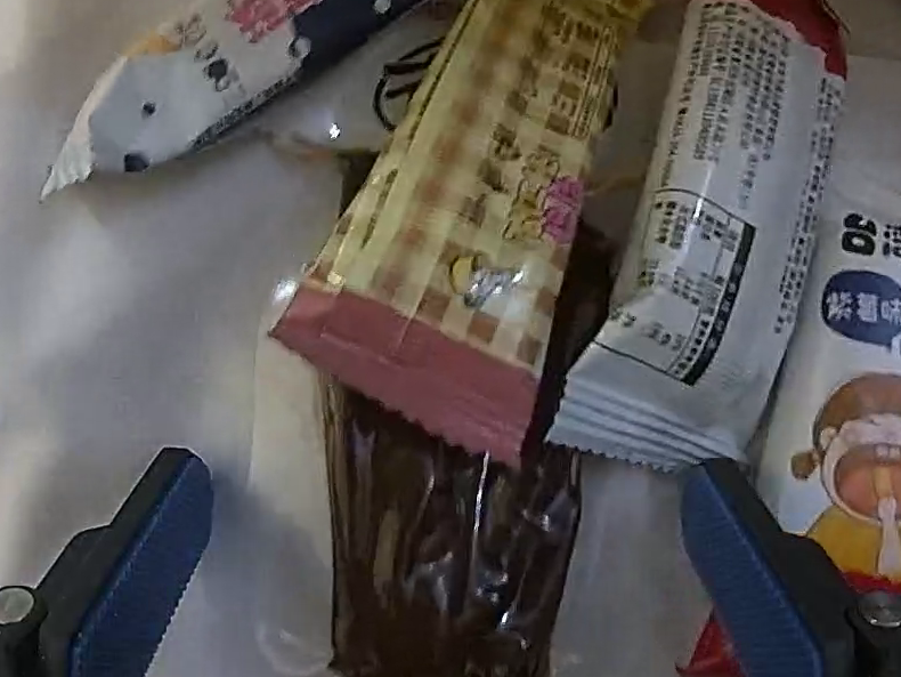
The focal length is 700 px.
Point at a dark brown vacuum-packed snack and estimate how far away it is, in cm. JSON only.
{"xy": [453, 550], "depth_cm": 9.3}
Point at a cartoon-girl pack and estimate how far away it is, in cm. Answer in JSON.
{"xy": [886, 391], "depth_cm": 10.3}
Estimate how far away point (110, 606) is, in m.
0.070
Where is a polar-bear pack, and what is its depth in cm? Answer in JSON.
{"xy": [236, 59], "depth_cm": 10.4}
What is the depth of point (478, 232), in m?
0.096
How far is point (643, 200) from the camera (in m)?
0.110
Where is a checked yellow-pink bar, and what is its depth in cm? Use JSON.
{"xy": [476, 196], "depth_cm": 9.7}
